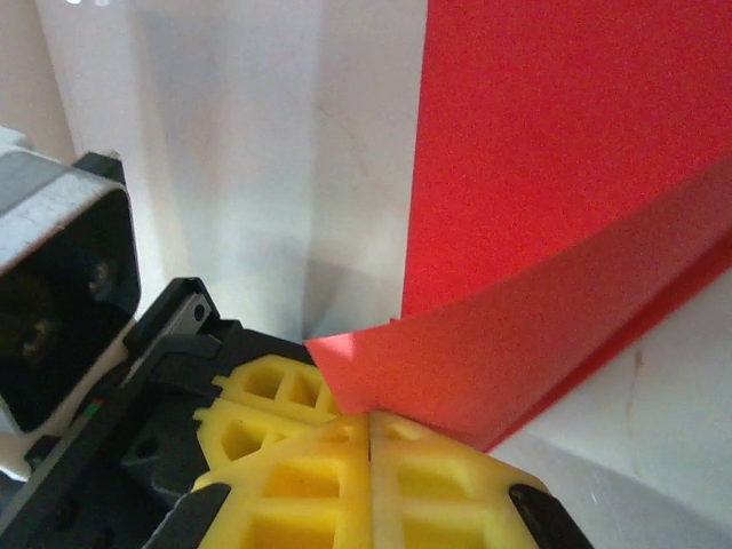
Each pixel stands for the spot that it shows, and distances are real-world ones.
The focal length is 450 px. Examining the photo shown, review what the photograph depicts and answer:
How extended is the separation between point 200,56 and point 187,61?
1.9 cm

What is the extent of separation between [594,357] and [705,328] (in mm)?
19

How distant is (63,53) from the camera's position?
1.556 ft

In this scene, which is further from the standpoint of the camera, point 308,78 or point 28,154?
point 308,78

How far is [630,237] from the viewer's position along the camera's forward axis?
6.9cm

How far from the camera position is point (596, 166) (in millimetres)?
76

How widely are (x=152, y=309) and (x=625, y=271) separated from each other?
0.446 feet

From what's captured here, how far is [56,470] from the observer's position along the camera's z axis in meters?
0.104

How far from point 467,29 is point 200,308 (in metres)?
0.124

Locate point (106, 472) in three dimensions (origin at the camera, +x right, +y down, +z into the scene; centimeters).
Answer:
(-6.3, 4.8, 10.8)

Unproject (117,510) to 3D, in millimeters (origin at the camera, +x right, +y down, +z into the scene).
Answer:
(-61, 59, 110)

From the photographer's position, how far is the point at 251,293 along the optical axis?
217mm

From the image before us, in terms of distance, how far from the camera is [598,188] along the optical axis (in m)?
0.077

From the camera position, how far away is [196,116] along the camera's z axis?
0.720ft

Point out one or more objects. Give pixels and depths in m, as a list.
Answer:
- paper [538, 332]: 0.077 m

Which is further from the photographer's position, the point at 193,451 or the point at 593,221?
the point at 193,451

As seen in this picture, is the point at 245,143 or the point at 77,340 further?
the point at 245,143

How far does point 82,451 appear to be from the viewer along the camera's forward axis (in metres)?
0.107
